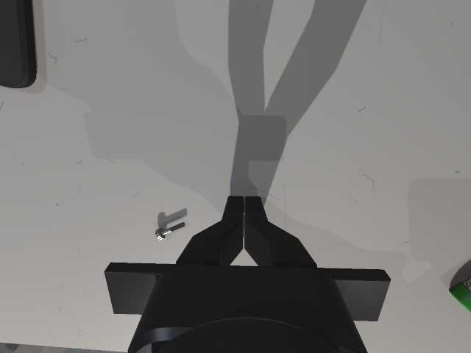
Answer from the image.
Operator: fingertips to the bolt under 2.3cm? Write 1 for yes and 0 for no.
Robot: 0
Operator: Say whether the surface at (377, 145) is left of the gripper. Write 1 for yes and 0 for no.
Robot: 0
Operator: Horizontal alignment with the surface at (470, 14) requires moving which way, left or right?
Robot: Right
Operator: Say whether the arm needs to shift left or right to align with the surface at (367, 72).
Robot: Right
